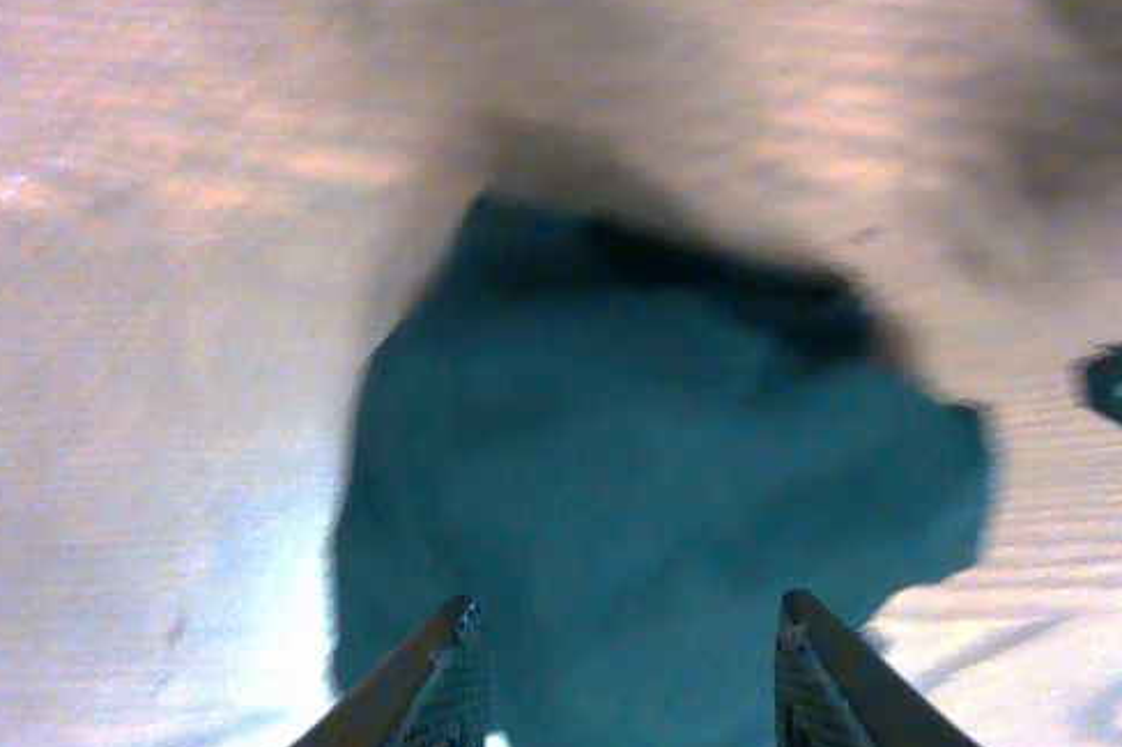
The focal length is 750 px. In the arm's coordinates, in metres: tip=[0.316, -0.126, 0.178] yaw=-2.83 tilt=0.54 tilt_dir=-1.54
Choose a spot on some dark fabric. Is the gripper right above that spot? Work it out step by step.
Dark fabric: pixel (647, 449)
Going straight down, the gripper lands at: (529, 485)
Error right in the image ≈ 0.044 m
Error up in the image ≈ 0.013 m
Image right, in the arm's axes = (cos(yaw), sin(yaw)) = (cos(-2.83), sin(-2.83)) = (-0.952, -0.307)
Image up, in the arm's axes = (-sin(yaw), cos(yaw)) = (0.307, -0.952)
Move = error right * image right + error up * image up = 0.044 * (-0.952, -0.307) + 0.013 * (0.307, -0.952) = (-0.038, -0.026) m
Goal = tip + move = (0.316, -0.126) + (-0.038, -0.026) = (0.278, -0.152) m
Distance to move = sqrt((-0.038)^2 + (-0.026)^2) = 0.046 m
Lined up (within 0.02 m)? 0.046 >= 0.02, so no
